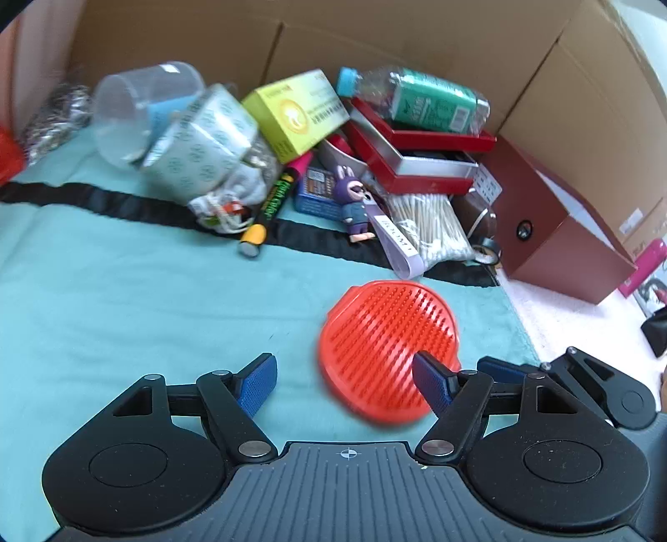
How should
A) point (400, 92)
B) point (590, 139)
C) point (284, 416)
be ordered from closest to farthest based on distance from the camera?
point (284, 416), point (400, 92), point (590, 139)

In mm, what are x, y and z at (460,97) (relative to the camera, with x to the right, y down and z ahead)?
(113, -184, 254)

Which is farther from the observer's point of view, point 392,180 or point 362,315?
point 392,180

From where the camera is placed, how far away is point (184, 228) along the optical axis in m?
0.201

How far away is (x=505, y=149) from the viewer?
34.6 cm

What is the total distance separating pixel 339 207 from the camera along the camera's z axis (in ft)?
0.876

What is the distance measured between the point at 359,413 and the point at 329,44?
1.158ft

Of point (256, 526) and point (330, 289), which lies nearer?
point (256, 526)

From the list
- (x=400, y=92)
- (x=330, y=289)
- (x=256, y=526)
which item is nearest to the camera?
(x=256, y=526)

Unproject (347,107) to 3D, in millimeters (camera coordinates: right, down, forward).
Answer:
(1, -190, 299)

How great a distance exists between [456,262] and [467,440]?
263 millimetres

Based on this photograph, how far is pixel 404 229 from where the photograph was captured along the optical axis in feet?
0.884

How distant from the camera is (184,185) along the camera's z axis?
0.182m

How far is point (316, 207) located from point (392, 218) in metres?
0.069

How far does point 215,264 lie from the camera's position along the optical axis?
0.194 m

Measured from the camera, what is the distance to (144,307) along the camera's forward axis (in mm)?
152

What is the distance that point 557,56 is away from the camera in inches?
10.80

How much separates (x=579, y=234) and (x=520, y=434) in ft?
1.030

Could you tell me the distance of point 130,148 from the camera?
0.200 meters

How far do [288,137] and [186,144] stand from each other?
0.085 m

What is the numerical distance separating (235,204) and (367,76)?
0.191 metres

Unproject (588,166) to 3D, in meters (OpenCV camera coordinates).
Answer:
(0.466, -0.225, 0.433)

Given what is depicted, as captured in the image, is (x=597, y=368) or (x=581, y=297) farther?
(x=581, y=297)
